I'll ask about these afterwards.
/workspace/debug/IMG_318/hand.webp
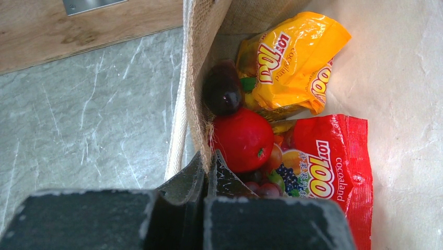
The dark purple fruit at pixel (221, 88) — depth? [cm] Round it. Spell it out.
twenty-three centimetres

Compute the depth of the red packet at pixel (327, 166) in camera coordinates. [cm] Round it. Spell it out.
twenty-three centimetres

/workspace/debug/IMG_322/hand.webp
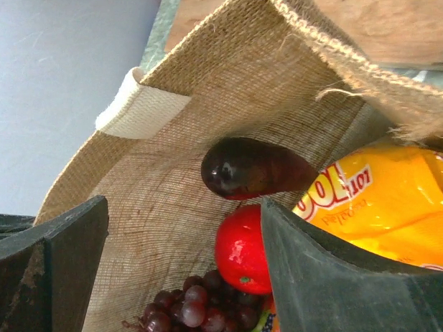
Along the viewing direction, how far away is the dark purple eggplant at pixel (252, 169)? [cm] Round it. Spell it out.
twenty-two centimetres

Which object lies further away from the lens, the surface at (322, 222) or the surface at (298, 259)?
the surface at (322, 222)

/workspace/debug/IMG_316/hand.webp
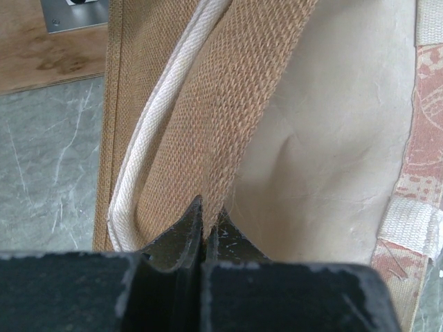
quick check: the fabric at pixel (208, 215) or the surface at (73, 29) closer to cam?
the fabric at pixel (208, 215)

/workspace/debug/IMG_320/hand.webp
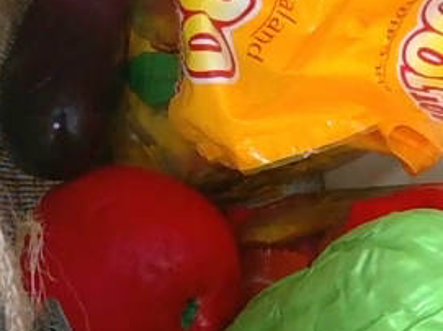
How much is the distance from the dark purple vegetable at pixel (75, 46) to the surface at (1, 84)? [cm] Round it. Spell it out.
three centimetres

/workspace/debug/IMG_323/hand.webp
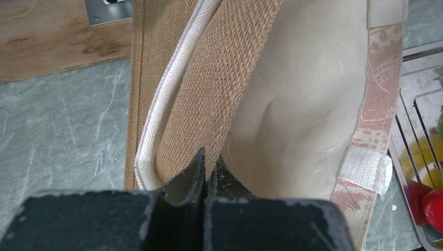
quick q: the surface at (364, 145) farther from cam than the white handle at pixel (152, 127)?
yes

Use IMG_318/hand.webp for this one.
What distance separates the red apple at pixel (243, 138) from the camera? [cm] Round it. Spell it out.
twenty-five centimetres

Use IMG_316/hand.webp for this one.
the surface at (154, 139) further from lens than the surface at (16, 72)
no

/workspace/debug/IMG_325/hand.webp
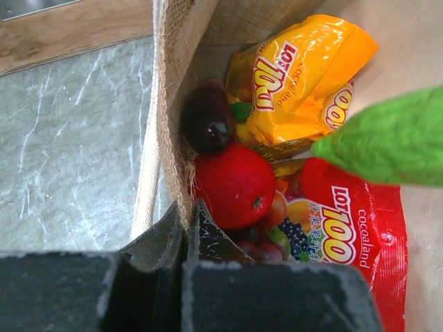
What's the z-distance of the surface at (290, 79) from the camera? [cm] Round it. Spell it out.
twenty-five centimetres

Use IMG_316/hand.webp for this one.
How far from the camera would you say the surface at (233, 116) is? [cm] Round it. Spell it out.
thirteen centimetres

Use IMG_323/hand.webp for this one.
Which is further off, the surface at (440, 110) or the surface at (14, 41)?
the surface at (440, 110)

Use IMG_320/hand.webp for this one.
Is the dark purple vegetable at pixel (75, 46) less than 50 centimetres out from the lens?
yes

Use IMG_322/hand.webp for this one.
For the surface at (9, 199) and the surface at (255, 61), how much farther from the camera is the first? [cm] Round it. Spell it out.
forty-one centimetres

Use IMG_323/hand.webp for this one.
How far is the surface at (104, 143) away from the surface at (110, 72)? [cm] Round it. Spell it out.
twelve centimetres

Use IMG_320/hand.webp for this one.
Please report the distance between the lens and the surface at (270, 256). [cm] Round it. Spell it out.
twenty-five centimetres

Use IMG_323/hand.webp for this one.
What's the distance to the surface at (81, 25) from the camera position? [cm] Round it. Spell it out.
thirty-six centimetres

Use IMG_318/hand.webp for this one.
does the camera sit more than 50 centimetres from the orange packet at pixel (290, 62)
no

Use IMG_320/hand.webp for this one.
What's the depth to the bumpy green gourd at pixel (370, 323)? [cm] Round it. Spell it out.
sixteen centimetres

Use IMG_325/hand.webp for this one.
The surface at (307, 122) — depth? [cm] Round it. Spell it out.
twenty-five centimetres

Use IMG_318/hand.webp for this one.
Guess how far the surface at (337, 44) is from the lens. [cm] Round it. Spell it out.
twenty-five centimetres

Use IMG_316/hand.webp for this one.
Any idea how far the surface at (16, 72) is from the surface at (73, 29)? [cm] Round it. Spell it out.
eight centimetres

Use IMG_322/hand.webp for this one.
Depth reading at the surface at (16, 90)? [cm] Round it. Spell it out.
fifty-one centimetres

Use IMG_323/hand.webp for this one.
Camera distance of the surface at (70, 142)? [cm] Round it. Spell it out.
thirty-five centimetres

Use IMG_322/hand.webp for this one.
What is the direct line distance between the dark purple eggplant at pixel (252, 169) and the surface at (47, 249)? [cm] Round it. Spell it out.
fifteen centimetres

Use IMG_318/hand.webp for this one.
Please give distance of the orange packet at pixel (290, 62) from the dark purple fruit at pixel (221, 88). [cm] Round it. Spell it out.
nine centimetres

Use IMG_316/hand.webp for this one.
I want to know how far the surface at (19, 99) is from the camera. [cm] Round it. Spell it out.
thirty-six centimetres

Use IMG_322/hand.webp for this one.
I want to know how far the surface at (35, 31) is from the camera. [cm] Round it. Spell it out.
fifty-one centimetres

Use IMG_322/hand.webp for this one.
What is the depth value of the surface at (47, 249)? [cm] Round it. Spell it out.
eight centimetres

